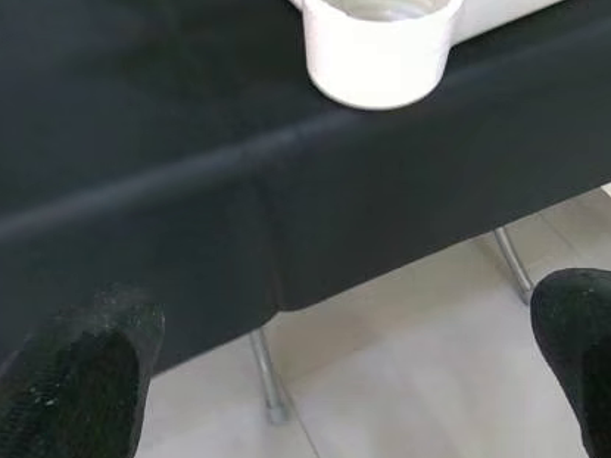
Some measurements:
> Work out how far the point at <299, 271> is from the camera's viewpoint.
approximately 0.357 m
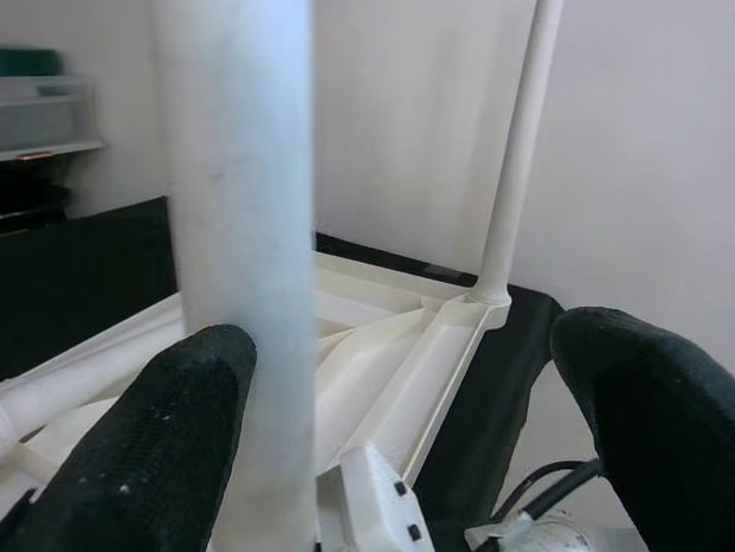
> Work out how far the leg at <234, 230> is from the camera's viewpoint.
approximately 0.094 m
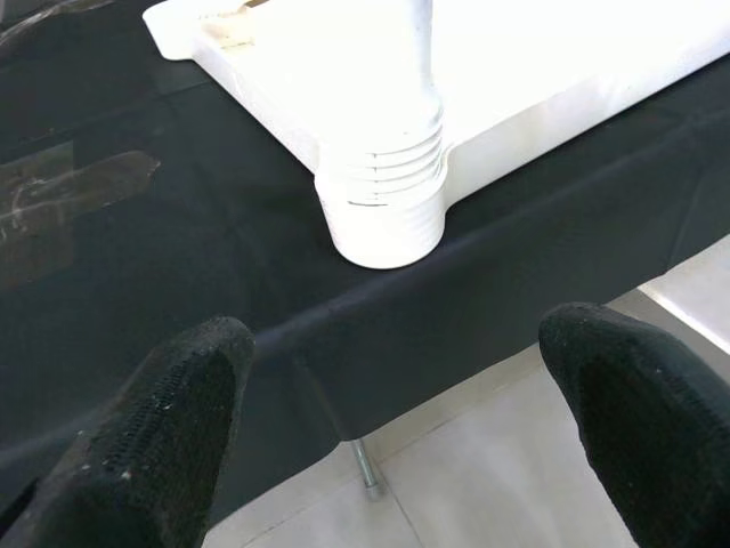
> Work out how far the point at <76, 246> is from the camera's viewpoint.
approximately 0.256 m
